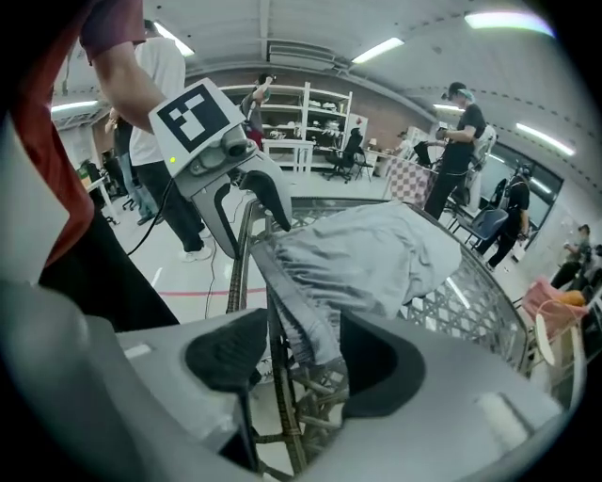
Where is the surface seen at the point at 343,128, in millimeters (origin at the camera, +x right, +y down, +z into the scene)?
(1007, -2758, 2864)

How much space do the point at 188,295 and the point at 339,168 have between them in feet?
11.558

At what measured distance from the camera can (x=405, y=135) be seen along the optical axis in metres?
3.513

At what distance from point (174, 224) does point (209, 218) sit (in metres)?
1.041

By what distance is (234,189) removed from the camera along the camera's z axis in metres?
2.160

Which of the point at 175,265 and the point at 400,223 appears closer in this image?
the point at 400,223

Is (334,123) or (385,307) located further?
(334,123)

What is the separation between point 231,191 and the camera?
6.893 feet

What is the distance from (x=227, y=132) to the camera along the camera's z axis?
0.354 feet

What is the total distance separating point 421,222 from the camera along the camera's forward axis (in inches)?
14.55

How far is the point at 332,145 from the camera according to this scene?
3.252 meters

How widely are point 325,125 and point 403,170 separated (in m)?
2.485

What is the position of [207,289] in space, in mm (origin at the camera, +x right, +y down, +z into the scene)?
(-691, 355, 877)

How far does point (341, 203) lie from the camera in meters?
0.412

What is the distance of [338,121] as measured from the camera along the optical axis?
2.809m

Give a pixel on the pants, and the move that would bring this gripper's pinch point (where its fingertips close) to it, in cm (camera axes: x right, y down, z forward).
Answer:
(377,254), offset (14.2, -2.7, 13.0)

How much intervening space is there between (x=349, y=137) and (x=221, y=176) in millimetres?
3647

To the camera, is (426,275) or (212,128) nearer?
(212,128)
